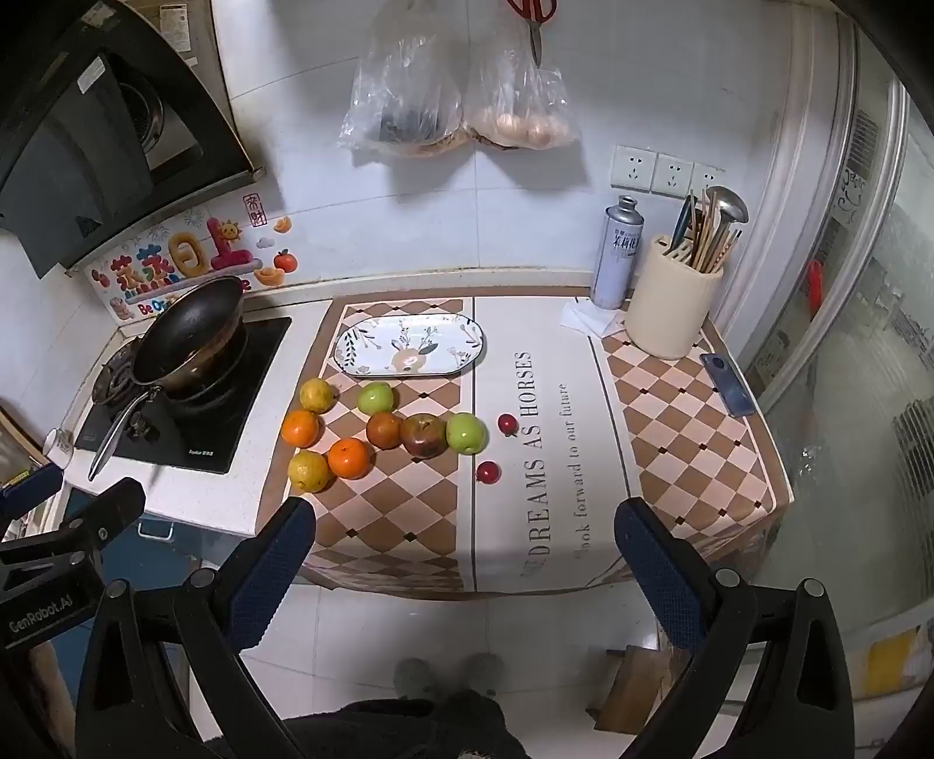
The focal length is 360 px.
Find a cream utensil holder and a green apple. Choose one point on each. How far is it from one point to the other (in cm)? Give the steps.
Cream utensil holder: at (672, 296), depth: about 52.3 cm
Green apple: at (468, 436), depth: about 50.2 cm
Offset in the image plane: about 41.5 cm
Depth offset = 52.3 - 50.2 = 2.1 cm
Straight-line distance = sqrt(offset in the image plane^2 + depth offset^2) = sqrt(41.5^2 + 2.1^2) = 41.6 cm
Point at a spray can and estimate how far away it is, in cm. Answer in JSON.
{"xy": [624, 222], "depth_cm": 55.9}
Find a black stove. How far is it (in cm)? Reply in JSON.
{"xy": [192, 431], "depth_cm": 56.9}
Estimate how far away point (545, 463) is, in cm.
50.9
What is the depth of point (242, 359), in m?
0.682
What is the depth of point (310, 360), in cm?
66.8
